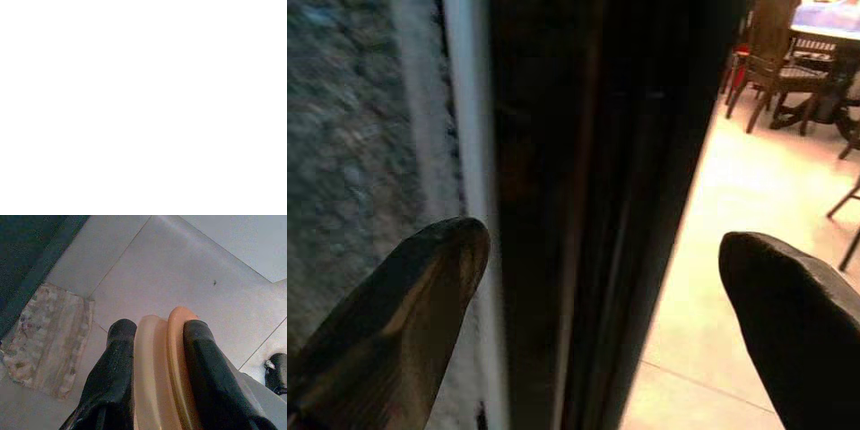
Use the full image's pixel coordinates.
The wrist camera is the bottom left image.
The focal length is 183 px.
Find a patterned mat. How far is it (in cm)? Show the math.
Pixel: (49, 336)
Edge pixels: (28, 387), (65, 290)
Span in the image = √((65 − 28)² + (387 − 290)²) = 104 px
Real span ≈ 40.9 cm
Distance from the camera = focal length × real span ÷ span in the image = 183 × 40.9 ÷ 104 = 72.0 cm
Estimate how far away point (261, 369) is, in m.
0.62
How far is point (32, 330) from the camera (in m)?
0.70
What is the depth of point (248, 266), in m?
0.62
